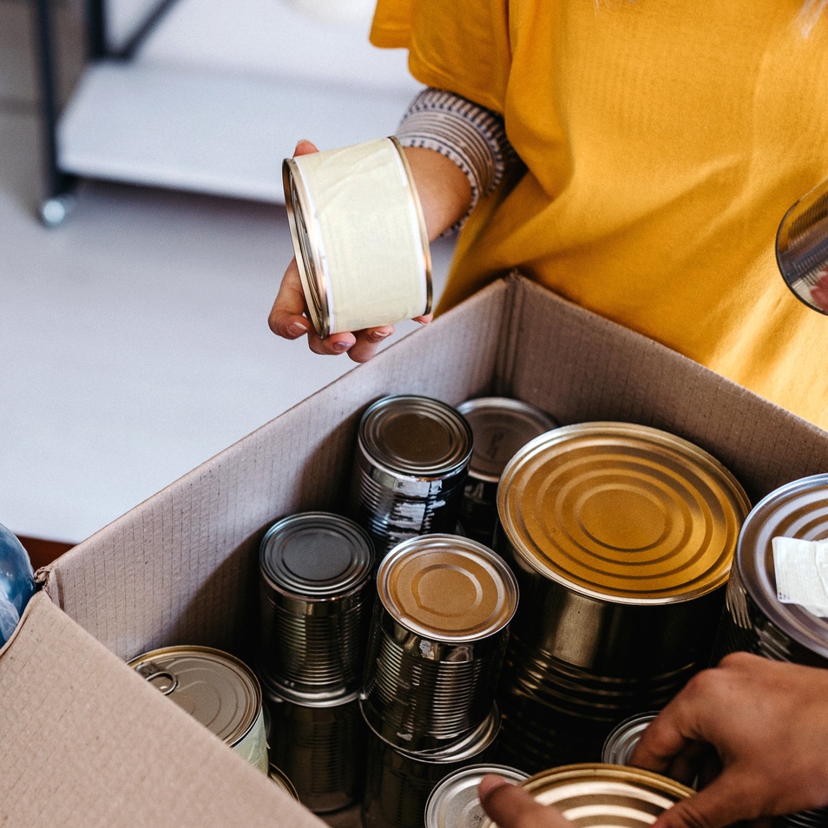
Q1. how long is the tin can located at 609,582
A1. around 0.22 metres

Q2. Is the tin can located at 609,582's width under 0.2 metres? (yes/no)
A2. yes

Q3. Compare the tin can located at 609,582 with the striped sleeve located at 461,139: which one is closer to the camera?
A3. Closer: the tin can

Q4. width of the striped sleeve located at 461,139?
A4. Something like 0.09 metres.

Q5. From where this photo was taken, how far away is the cardboard box?
A5. Looks like 0.92 metres.

